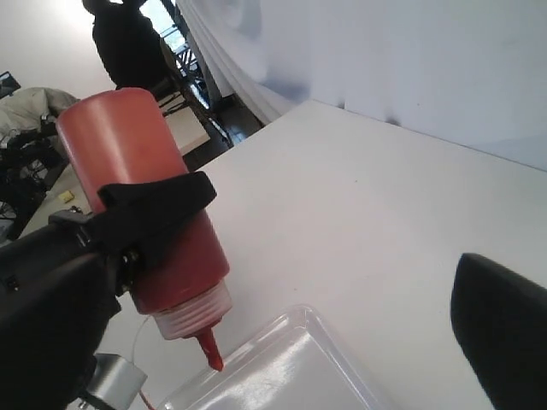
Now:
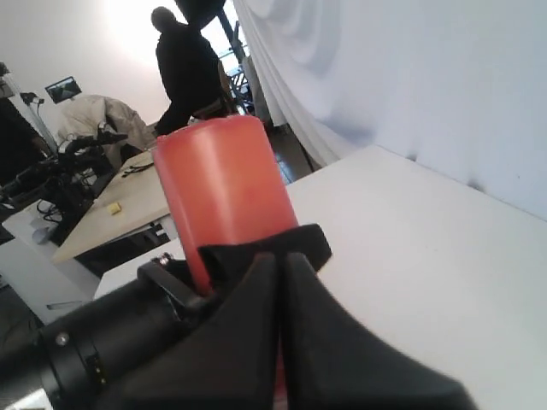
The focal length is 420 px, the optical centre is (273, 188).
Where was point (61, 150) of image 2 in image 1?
[3, 145]
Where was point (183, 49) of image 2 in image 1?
[121, 30]
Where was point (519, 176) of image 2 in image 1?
[421, 104]
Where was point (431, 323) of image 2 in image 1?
[350, 241]
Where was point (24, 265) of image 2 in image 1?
out of view
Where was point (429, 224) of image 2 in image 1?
[353, 160]
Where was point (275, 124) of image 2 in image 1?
[223, 94]
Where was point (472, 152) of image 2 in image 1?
[383, 89]
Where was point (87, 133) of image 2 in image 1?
[31, 127]
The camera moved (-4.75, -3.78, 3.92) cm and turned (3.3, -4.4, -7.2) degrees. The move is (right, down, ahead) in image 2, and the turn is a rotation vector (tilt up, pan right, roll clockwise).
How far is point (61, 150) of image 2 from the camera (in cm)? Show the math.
Match in image 1: (3, 145)
Lens distortion: small
With the camera's turn undone = (3, 145) rotated by (-3.3, 4.4, 7.2) degrees = (53, 141)
Disparity in y = 141 - 150 = -9 px, too small to triangulate
Estimated depth ≈ 174.6 cm
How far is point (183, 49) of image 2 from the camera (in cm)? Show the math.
Match in image 1: (121, 30)
Lens distortion: small
With the camera's turn undone = (121, 30) rotated by (-3.3, 4.4, 7.2) degrees = (178, 45)
Disparity in x = 178 - 183 = -5 px, too small to triangulate
Estimated depth ≈ 345.8 cm
